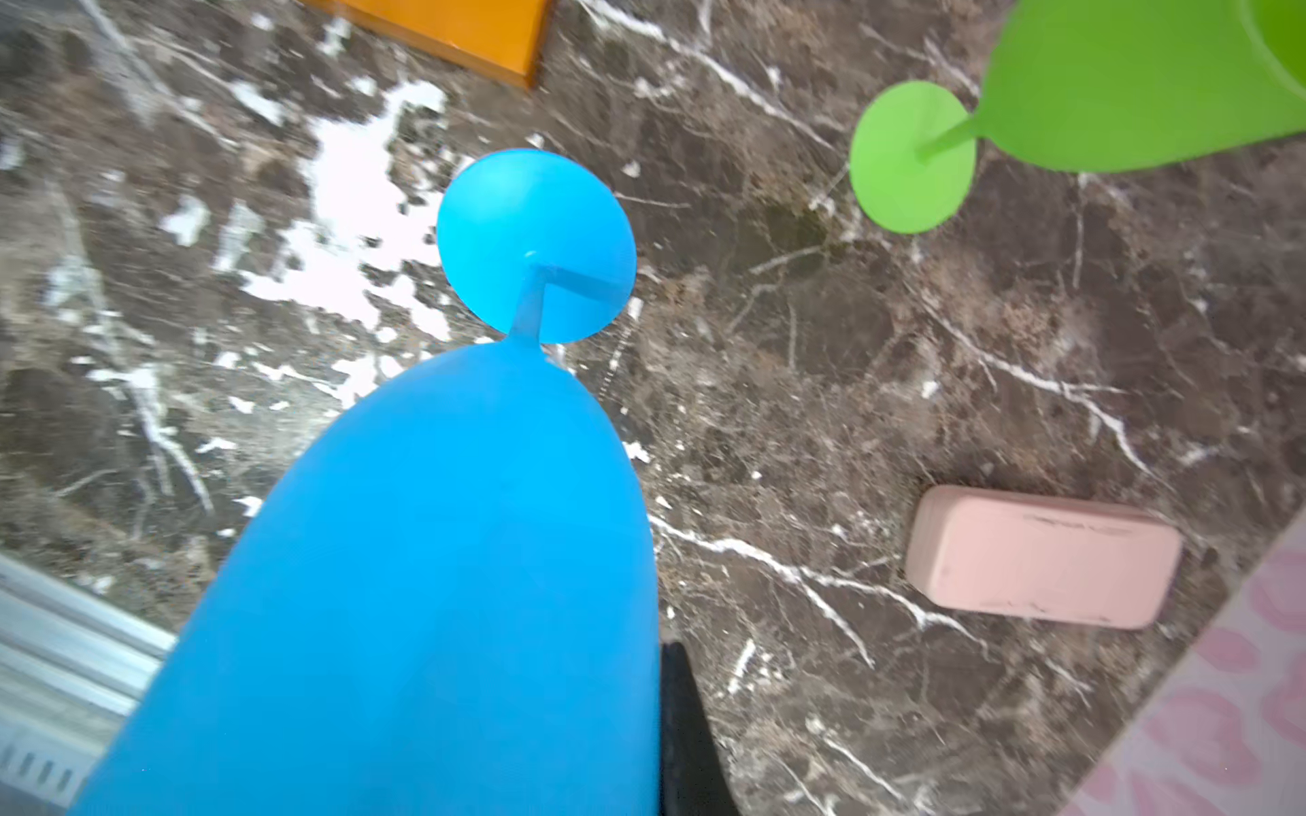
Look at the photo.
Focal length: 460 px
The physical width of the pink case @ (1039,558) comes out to 2.8 in.
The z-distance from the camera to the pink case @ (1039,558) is 10.9 in.
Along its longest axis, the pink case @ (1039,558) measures 6.6 in.
